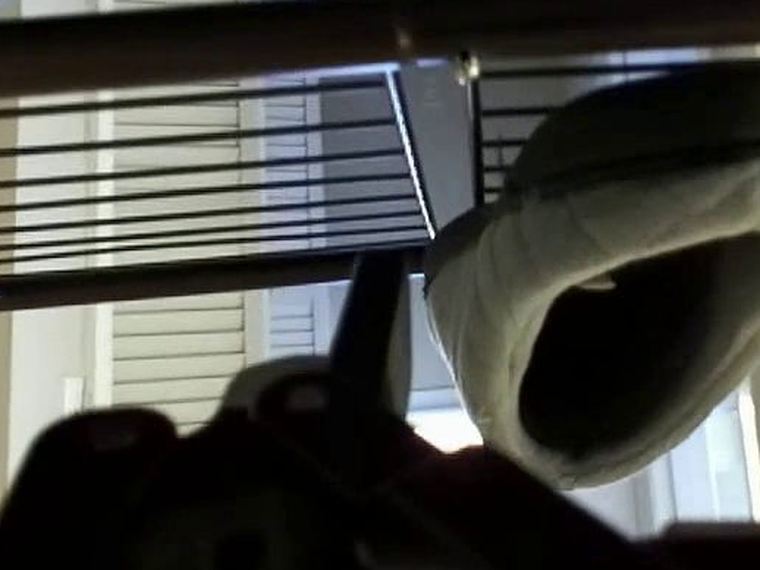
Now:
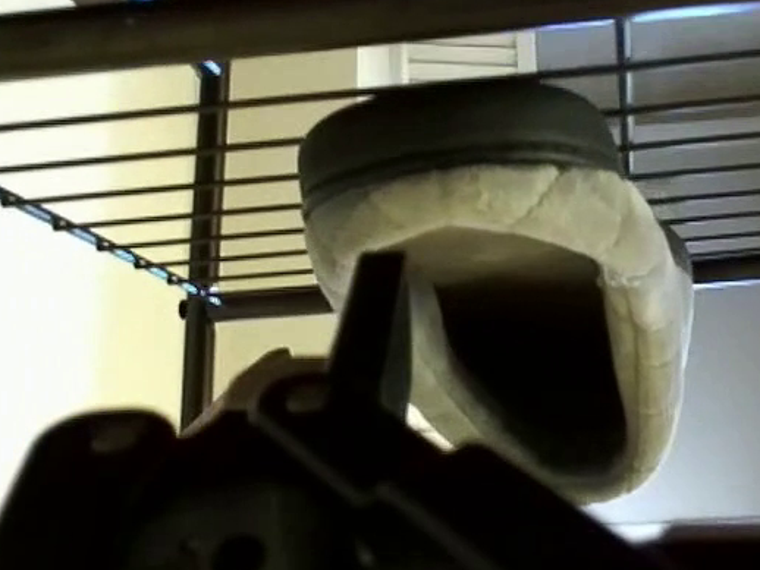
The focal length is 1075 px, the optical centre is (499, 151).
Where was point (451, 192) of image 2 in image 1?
moved
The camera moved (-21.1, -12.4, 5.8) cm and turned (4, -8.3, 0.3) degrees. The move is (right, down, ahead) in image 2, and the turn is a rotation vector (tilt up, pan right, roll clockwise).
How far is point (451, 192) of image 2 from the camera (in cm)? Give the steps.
In image 1: it moved, so can't triangulate
Estimated depth: about 22.1 cm
